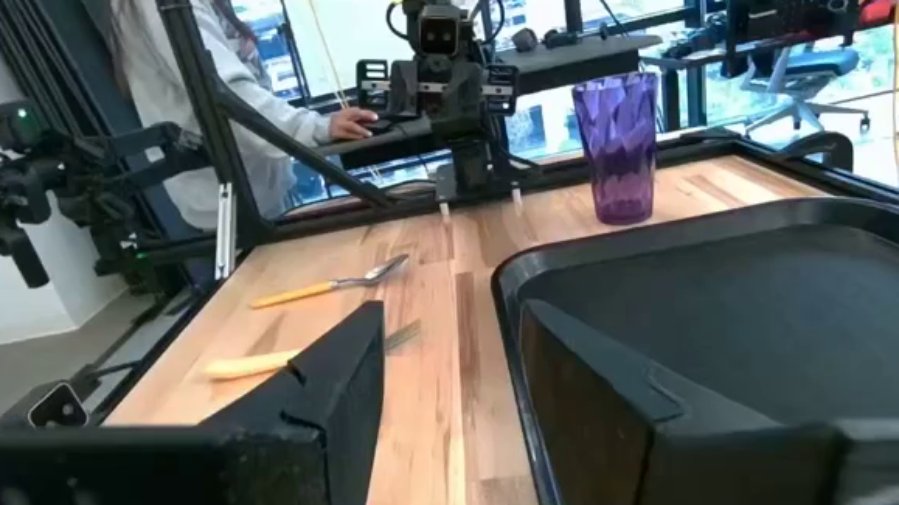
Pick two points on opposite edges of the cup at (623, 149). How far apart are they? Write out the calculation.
True size ~ 7.5 cm
Endpoints: (584, 149), (656, 149)
Size in pixels = 656 - 584 = 72 px
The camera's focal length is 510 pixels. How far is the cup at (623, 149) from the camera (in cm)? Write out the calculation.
Depth = focal length * true size / size in pixels = 510 * 7.5 / 72 = 53.1 cm
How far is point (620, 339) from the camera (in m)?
0.385
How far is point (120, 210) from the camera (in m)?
0.823
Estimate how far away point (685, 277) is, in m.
0.446
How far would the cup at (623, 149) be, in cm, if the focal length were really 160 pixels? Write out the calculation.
Depth = focal length * true size / size in pixels = 160 * 7.5 / 72 = 16.7 cm
